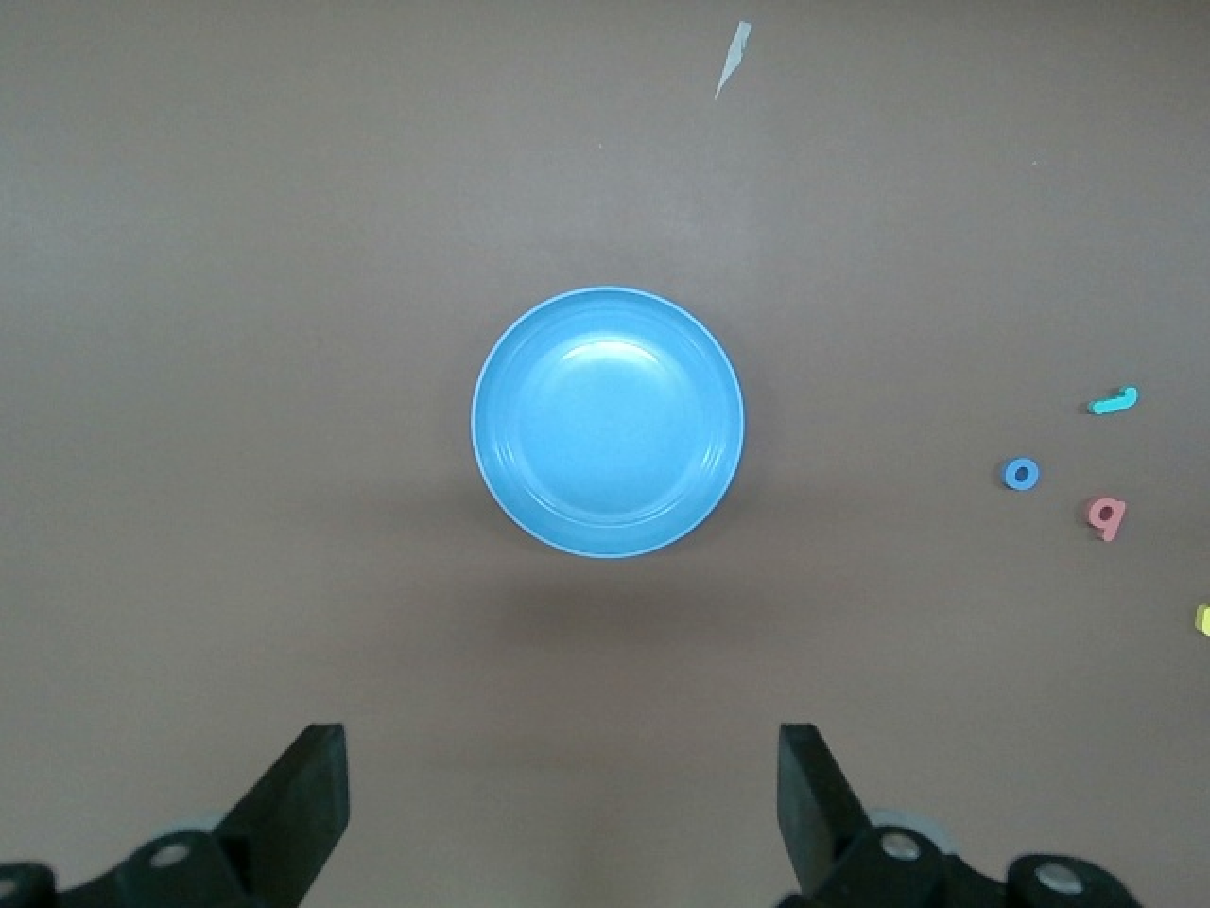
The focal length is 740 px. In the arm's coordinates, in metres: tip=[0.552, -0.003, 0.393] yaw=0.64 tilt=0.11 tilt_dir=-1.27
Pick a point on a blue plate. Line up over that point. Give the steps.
Blue plate: at (607, 411)
Where the gripper would land: (616, 445)
Gap right in the picture: about -0.005 m
Gap up in the picture: about 0.025 m
Picture right, in the arm's axes = (cos(yaw), sin(yaw)) = (cos(0.64), sin(0.64)) = (0.802, 0.597)
Picture up, in the arm's axes = (-sin(yaw), cos(yaw)) = (-0.597, 0.802)
Move = gap right * picture right + gap up * picture up = -0.005 * (0.802, 0.597) + 0.025 * (-0.597, 0.802) = (-0.019, 0.017) m
Target = tip + move = (0.552, -0.003) + (-0.019, 0.017) = (0.533, 0.014) m
Length of the move = sqrt((-0.019)^2 + 0.017^2) = 0.025 m
Lined up before the move (within 0.02 m)? 0.025 >= 0.02, so no
